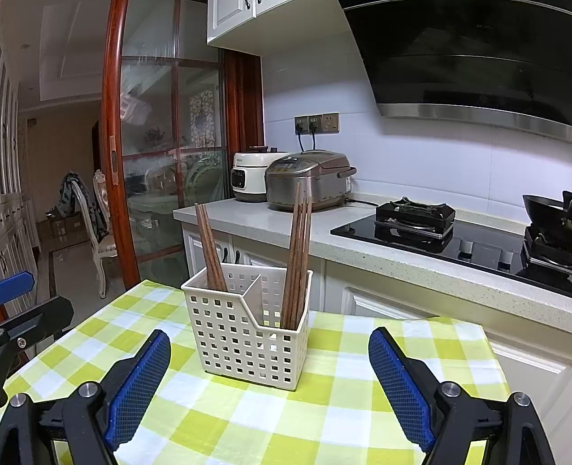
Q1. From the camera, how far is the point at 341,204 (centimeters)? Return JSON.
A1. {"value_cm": 111.4}

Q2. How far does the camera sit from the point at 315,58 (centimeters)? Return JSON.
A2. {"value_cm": 117.1}

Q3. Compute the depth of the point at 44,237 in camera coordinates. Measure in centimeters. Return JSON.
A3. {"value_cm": 371.4}

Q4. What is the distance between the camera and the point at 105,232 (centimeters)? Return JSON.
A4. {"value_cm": 215.5}

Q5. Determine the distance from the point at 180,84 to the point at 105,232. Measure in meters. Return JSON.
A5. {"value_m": 1.640}

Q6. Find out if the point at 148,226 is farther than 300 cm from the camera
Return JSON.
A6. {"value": false}

